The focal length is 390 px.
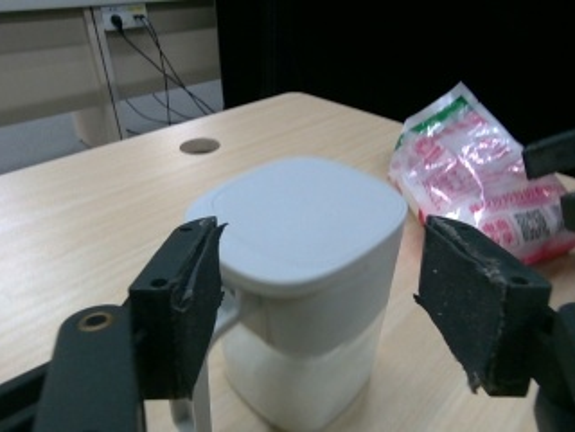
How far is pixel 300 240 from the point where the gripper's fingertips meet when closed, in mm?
30

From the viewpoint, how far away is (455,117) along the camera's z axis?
38.2cm

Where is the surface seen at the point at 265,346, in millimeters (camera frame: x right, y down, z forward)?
(-9, 54, 163)

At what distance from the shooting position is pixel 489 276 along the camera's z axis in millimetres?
72

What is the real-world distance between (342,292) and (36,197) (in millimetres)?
361

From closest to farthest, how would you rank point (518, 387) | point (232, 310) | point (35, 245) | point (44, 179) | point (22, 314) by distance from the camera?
point (518, 387) → point (232, 310) → point (22, 314) → point (35, 245) → point (44, 179)

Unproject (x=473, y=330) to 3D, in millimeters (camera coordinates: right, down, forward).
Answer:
(38, 23, 78)

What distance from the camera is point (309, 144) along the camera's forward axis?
493 millimetres

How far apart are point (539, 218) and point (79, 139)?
2302 mm

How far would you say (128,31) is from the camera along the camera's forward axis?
150.3 centimetres

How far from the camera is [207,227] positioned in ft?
0.309

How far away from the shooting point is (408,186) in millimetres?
348

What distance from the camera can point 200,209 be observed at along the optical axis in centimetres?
15.8

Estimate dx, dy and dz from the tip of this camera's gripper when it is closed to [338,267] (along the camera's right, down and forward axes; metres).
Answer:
(0.007, 0.010, 0.018)

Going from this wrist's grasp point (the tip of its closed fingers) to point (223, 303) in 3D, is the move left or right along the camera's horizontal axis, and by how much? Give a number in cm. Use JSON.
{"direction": "left", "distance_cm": 3.4}

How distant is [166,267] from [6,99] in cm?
166.4

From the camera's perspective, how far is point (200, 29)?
1.674 meters

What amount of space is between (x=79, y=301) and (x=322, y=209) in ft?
0.661

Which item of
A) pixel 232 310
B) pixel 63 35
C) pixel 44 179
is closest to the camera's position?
pixel 232 310

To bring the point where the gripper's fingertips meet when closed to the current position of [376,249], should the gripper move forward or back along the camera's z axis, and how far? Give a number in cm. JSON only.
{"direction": "forward", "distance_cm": 2.9}

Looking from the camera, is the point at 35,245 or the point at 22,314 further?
the point at 35,245

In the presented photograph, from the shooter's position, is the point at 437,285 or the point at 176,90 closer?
the point at 437,285

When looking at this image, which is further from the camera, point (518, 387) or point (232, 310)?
point (232, 310)

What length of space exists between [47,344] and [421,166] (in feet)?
1.017

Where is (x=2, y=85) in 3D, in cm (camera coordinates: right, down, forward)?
(-97.9, -44.8, 133.9)

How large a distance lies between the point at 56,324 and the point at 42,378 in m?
0.223

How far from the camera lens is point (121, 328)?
0.204 ft
